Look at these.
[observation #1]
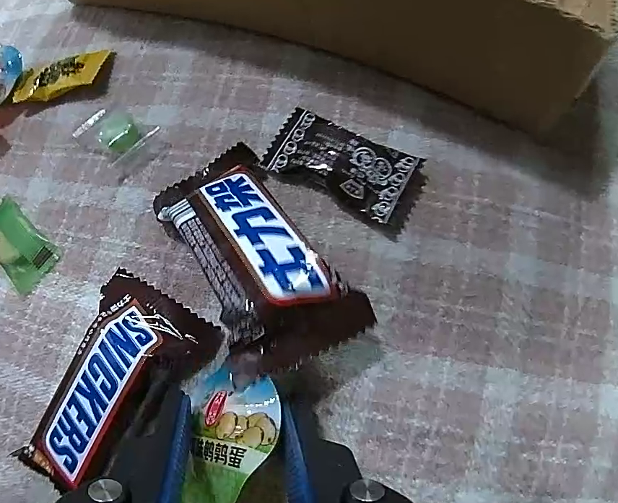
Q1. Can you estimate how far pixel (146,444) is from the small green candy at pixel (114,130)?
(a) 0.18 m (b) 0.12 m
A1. b

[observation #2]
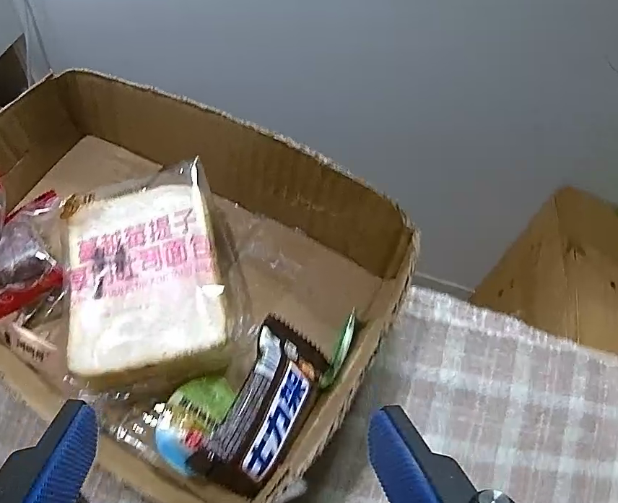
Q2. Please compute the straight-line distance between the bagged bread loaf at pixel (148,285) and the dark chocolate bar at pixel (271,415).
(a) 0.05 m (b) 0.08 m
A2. b

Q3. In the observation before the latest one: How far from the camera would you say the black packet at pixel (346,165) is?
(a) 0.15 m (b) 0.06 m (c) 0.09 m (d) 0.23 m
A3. a

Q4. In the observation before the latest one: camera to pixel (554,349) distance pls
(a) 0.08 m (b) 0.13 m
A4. b

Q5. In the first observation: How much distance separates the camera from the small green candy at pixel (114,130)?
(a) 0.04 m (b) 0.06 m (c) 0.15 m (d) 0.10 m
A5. c

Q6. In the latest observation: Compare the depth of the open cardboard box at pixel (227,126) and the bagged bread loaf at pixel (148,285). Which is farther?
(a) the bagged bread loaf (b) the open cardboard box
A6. b

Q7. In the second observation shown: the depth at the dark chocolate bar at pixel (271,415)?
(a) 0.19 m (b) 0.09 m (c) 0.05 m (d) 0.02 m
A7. a

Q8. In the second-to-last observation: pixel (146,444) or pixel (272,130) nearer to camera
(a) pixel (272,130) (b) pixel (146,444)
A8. b

